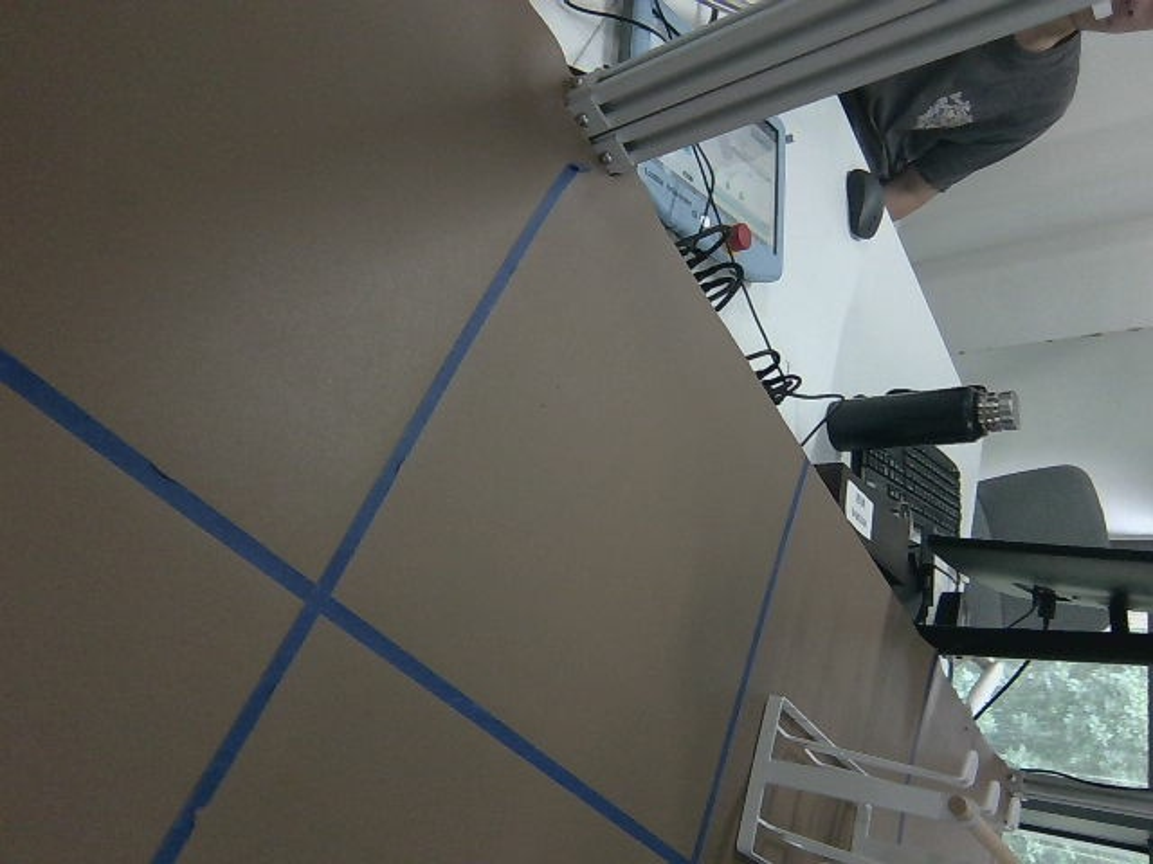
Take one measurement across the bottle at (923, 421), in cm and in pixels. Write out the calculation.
Physical size ≈ 6.6 cm
Endpoints: (921, 391), (925, 443)
Apparent size = √((925 - 921)² + (443 - 391)²) = 52 px
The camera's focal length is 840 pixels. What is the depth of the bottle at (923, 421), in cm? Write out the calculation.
Distance from the camera = focal length · physical size / apparent size = 840 · 6.6 / 52 = 106.6 cm
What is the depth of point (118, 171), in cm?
35.3
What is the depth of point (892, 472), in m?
1.239
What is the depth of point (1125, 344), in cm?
208.4
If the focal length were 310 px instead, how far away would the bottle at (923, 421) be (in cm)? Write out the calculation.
Distance from the camera = focal length · physical size / apparent size = 310 · 6.6 / 52 = 39.3 cm
